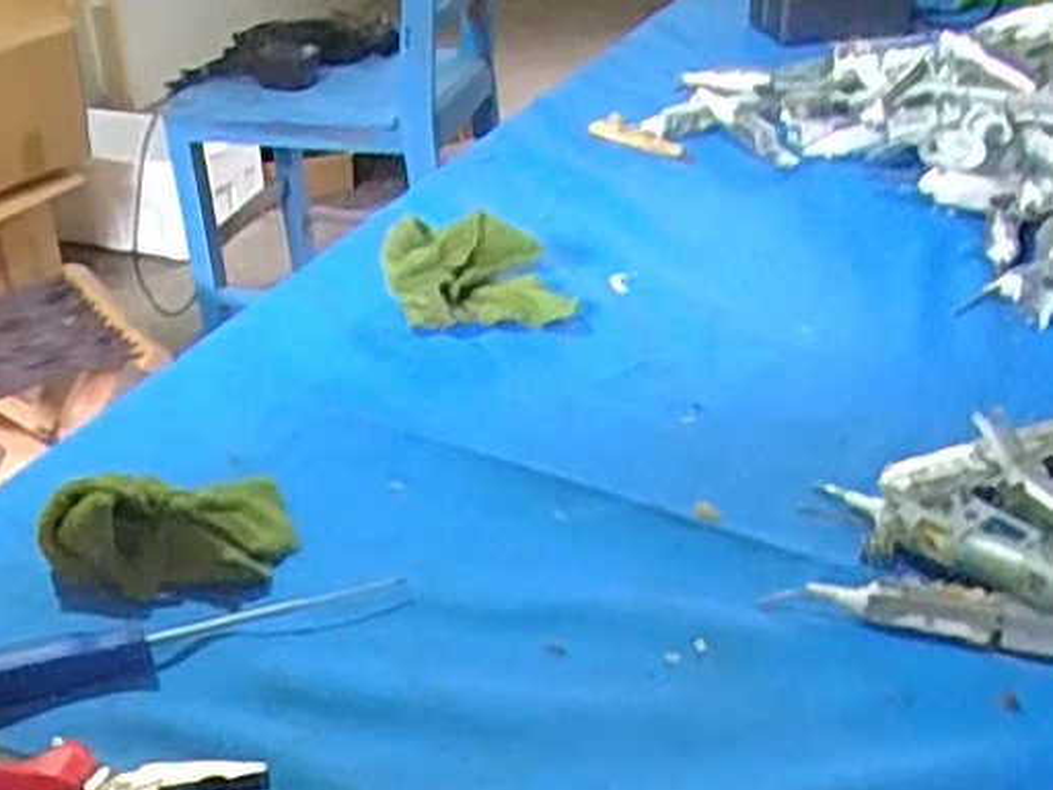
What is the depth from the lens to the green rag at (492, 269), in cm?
73.2
